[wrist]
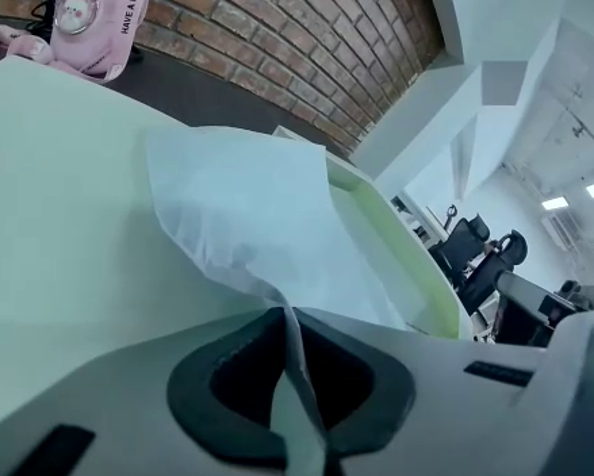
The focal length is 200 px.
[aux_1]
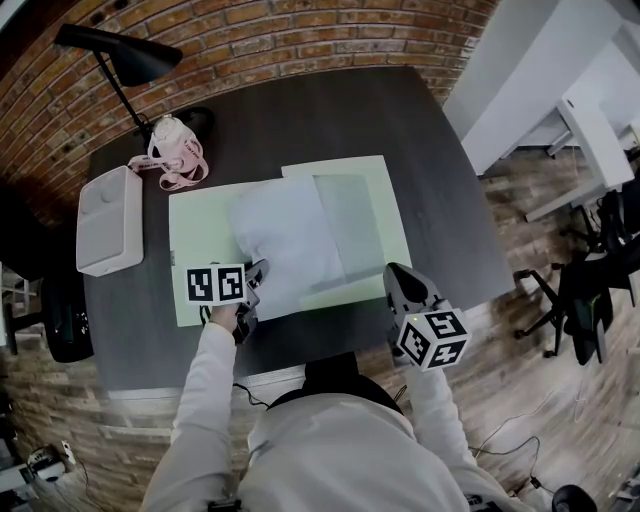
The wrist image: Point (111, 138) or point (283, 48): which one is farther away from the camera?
point (283, 48)

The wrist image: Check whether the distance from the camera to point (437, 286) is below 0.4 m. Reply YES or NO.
YES

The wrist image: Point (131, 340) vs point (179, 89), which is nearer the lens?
point (131, 340)

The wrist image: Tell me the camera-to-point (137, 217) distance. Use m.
0.099 m

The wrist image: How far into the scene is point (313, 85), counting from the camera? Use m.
0.561 m

